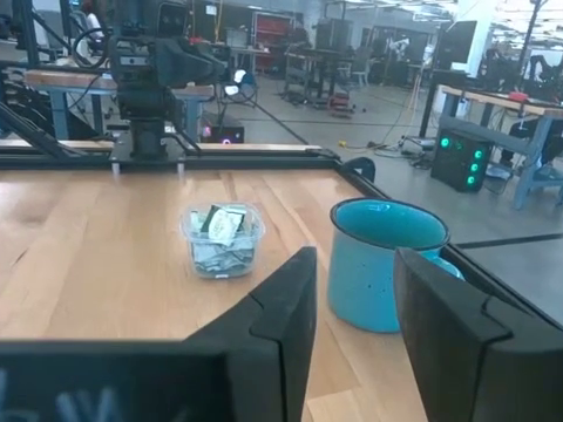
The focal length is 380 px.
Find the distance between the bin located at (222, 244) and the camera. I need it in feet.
around 1.3 feet

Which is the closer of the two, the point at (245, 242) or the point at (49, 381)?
the point at (49, 381)

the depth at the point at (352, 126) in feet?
around 15.0 feet

